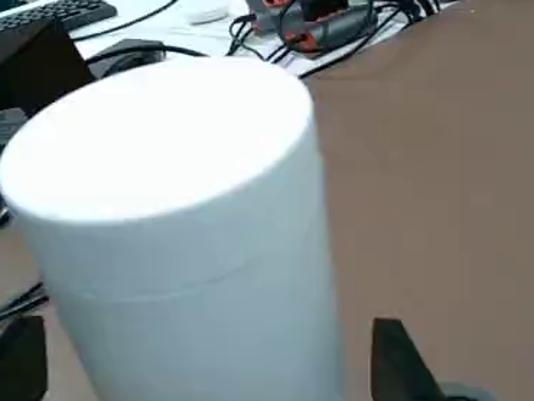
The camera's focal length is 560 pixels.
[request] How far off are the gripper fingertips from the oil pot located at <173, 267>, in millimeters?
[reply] 77
